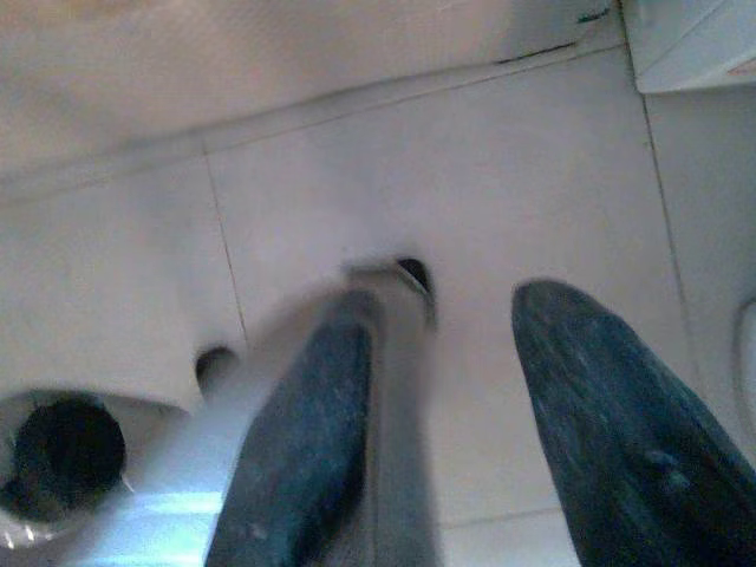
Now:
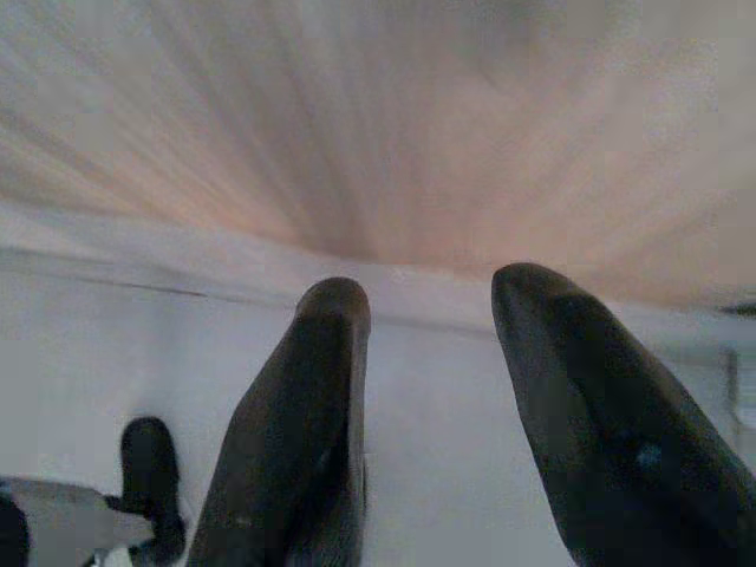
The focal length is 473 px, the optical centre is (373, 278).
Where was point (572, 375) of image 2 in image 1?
on the gripper
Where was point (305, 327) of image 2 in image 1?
on the gripper
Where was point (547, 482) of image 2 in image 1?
on the gripper
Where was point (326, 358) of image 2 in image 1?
on the gripper
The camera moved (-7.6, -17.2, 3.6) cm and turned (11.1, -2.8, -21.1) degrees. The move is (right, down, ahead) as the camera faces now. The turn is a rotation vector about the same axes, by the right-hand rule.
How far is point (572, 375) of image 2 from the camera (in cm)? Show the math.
Match in image 1: it moves with the camera, so can't triangulate
Depth ≈ 6.6 cm
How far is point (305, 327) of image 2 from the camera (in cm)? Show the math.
Match in image 1: it moves with the camera, so can't triangulate
Depth ≈ 7.2 cm
